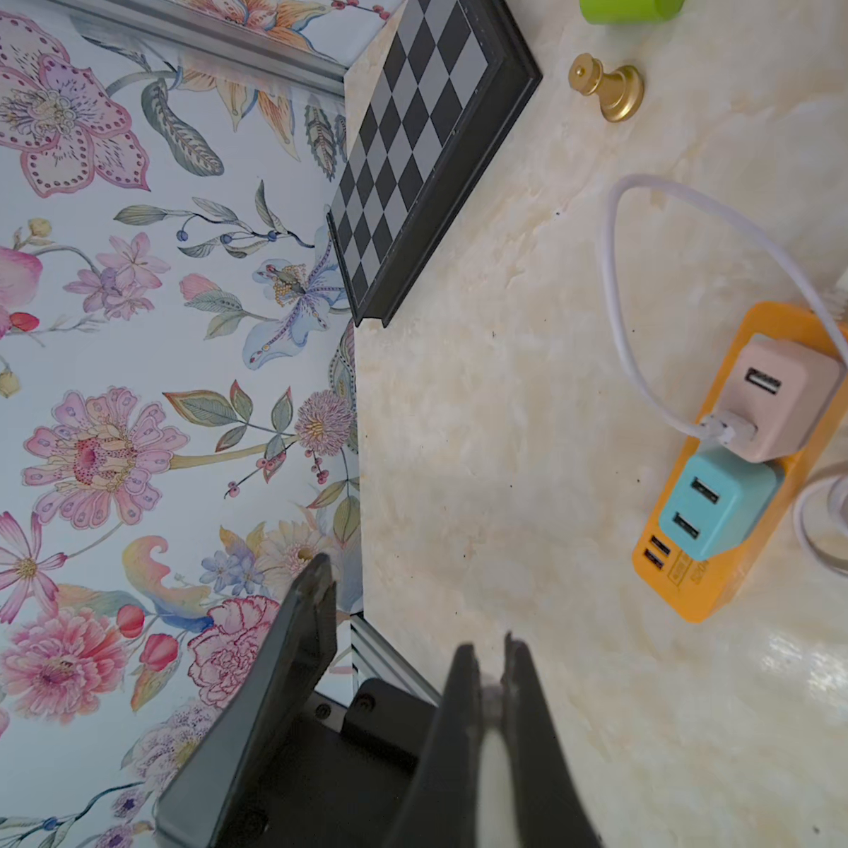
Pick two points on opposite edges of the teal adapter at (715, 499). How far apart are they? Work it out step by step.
Real size ≈ 4.1 cm
Edges: (679, 477), (756, 525)
Apparent size = √((756 − 679)² + (525 − 477)²) = 91 px
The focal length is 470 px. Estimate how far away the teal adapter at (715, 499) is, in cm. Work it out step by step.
Distance = focal length × real size / apparent size = 470 × 4.1 / 91 = 21.2 cm
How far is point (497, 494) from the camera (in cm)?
43.0
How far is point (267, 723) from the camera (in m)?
0.129
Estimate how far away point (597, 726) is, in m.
0.354
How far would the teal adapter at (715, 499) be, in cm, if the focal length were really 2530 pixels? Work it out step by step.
Distance = focal length × real size / apparent size = 2530 × 4.1 / 91 = 114.0 cm
